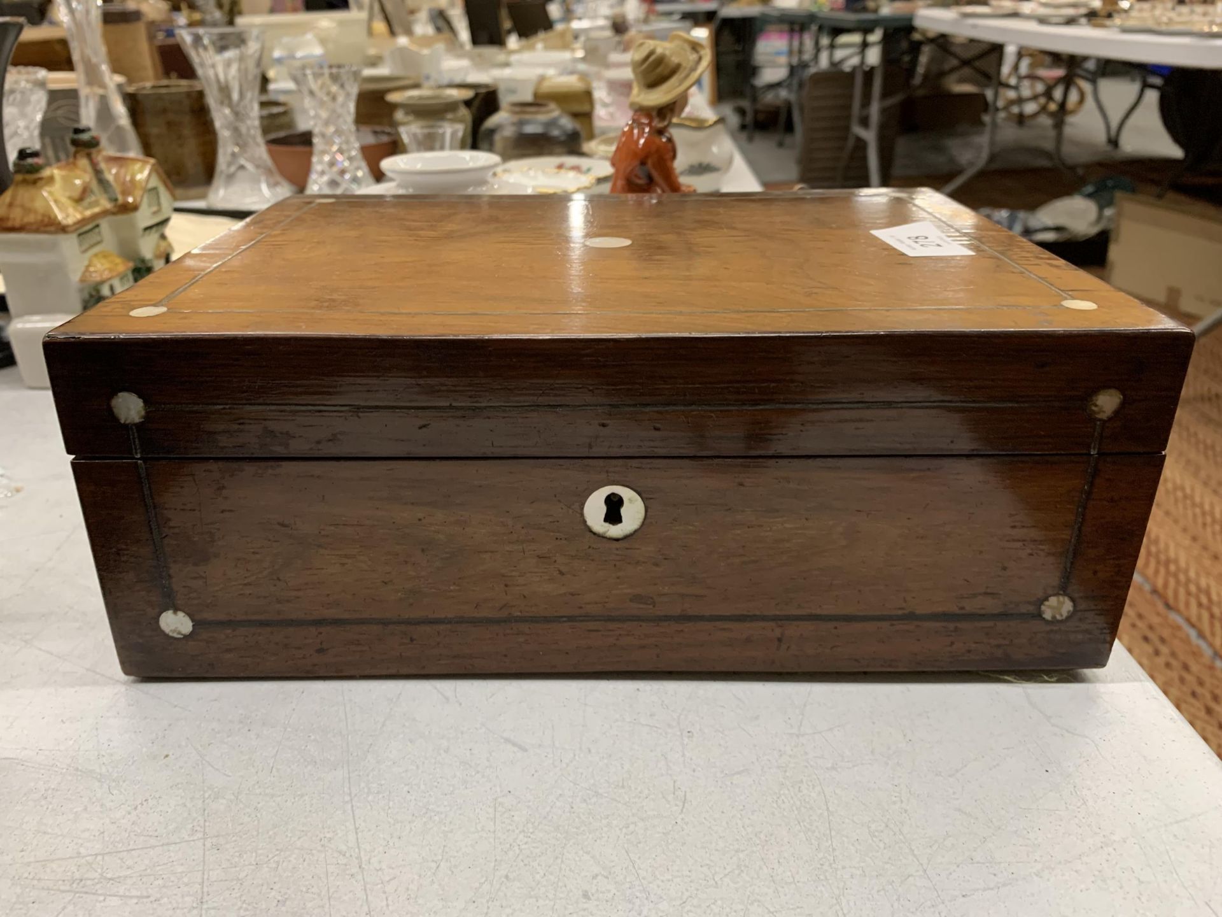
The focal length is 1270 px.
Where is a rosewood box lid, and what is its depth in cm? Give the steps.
Location: (611, 335)
Endpoints: (46, 344), (1184, 335)
Apparent size = √((1184 − 46)² + (344 − 335)²) = 1138 px
True size ≈ 30.1 cm
Distance from the camera = focal length × true size ÷ apparent size = 1270 × 30.1 ÷ 1138 = 33.6 cm
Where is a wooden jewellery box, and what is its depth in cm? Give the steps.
Location: (611, 421)
Endpoints: (63, 438), (1167, 429)
Apparent size = √((1167 − 63)² + (438 − 429)²) = 1104 px
True size ≈ 29.9 cm
Distance from the camera = focal length × true size ÷ apparent size = 1270 × 29.9 ÷ 1104 = 34.4 cm
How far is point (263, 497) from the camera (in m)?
0.342
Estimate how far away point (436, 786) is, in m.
0.330
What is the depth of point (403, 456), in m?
0.339
